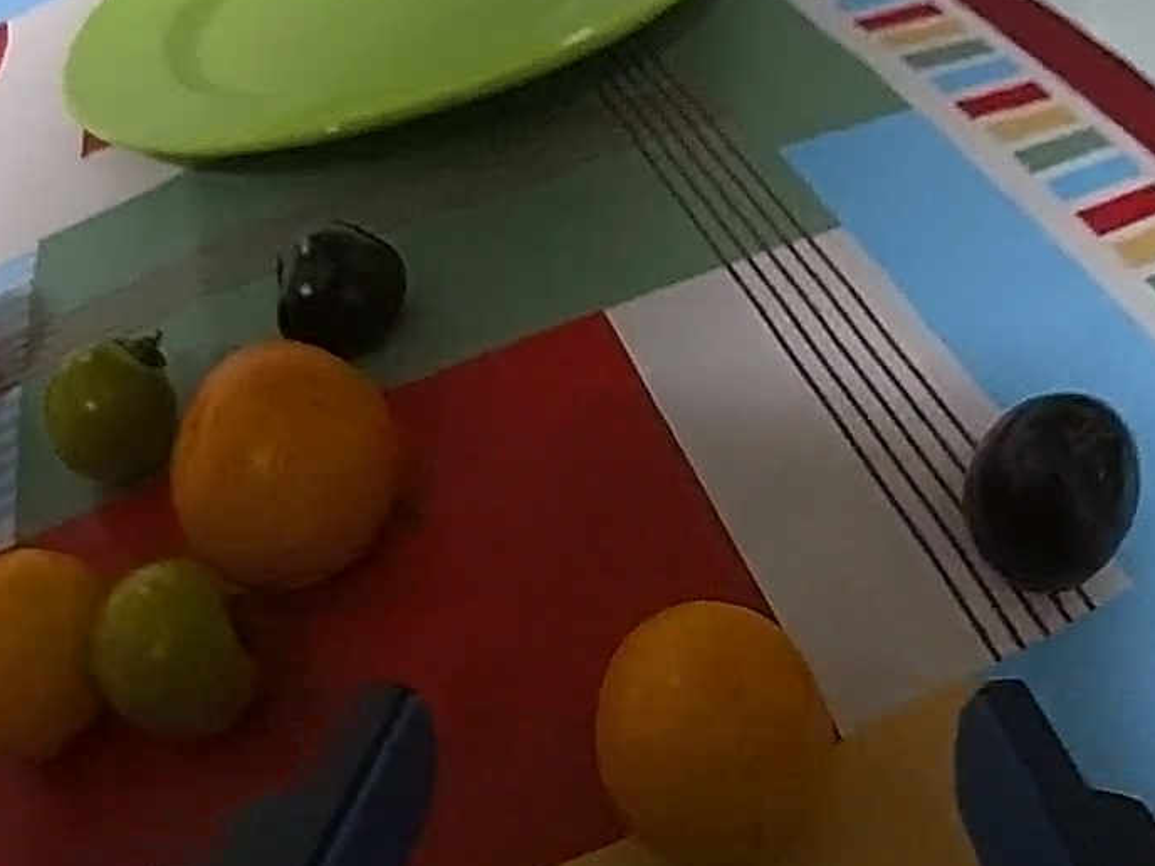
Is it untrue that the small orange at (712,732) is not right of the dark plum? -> no
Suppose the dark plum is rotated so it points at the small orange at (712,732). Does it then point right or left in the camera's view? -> left
